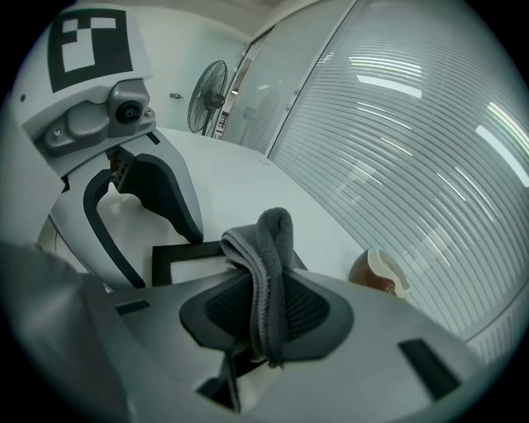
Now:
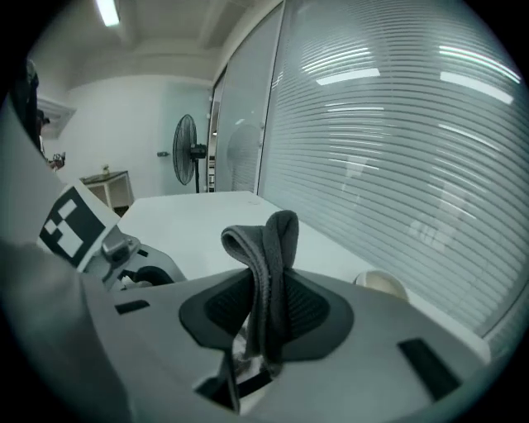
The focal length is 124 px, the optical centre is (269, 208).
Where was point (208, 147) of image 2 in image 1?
[225, 102]
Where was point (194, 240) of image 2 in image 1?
[201, 171]
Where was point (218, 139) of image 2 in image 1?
[238, 97]
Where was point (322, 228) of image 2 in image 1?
[328, 206]
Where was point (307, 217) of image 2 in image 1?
[314, 193]
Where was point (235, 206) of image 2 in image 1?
[245, 158]
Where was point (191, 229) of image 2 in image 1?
[198, 162]
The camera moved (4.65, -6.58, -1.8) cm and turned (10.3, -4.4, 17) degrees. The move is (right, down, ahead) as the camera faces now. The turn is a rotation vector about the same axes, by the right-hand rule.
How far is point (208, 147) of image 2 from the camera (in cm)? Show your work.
Same point in image 1: (225, 102)
Lens distortion: too large to triangulate
Estimated depth: about 188.4 cm
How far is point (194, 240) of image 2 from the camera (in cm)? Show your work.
Same point in image 1: (201, 171)
Lens distortion: too large to triangulate
Estimated depth: about 26.6 cm
